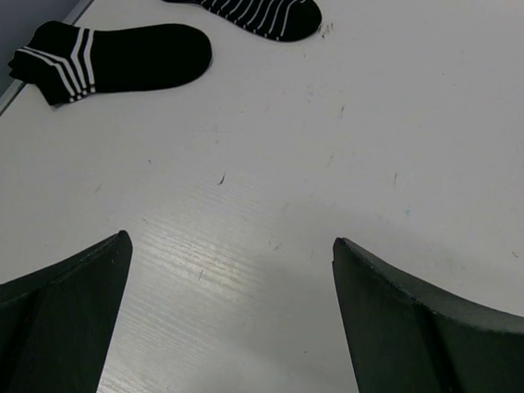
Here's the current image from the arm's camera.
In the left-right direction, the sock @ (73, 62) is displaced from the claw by 16.8 centimeters to the left.
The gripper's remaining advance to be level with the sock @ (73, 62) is 25.0 centimeters.
